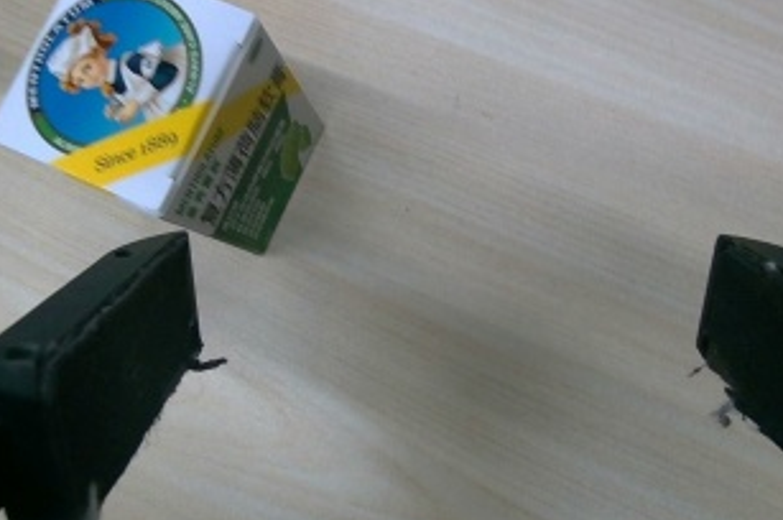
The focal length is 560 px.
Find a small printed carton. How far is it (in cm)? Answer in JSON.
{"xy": [154, 103], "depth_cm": 11.2}
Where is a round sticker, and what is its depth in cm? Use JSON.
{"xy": [116, 62], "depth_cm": 11.4}
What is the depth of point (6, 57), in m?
0.194
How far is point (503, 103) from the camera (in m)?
0.173
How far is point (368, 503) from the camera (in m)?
0.156
